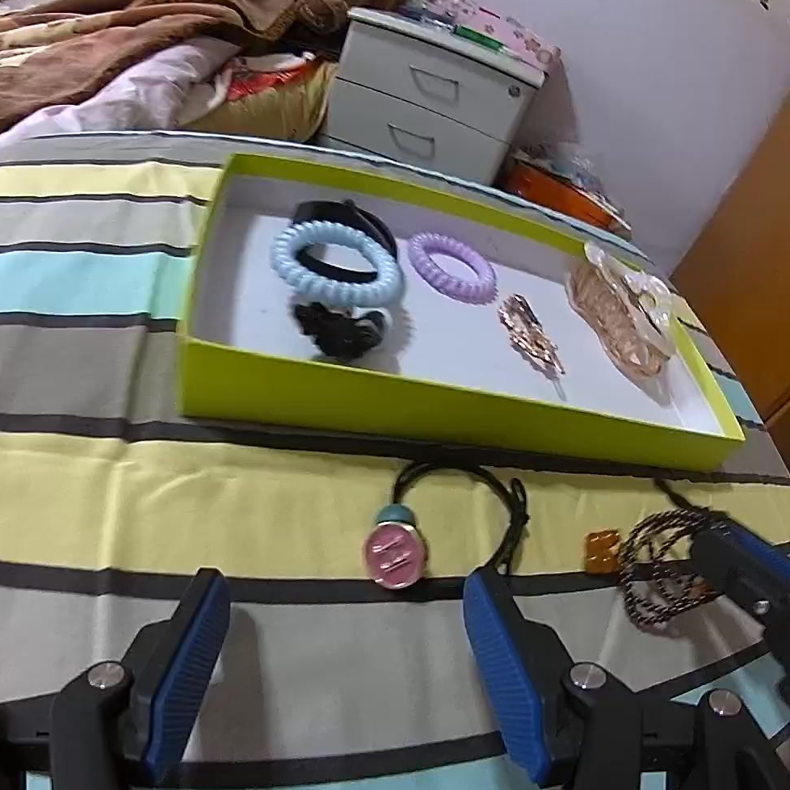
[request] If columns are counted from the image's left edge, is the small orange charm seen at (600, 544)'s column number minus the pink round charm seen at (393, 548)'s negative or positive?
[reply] Positive
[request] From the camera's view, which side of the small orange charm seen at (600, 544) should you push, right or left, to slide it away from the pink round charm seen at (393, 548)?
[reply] Left
